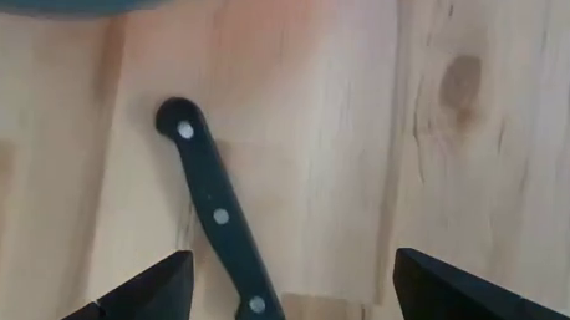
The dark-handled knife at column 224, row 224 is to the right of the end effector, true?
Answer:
no
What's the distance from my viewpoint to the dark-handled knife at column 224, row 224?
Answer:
6.8in
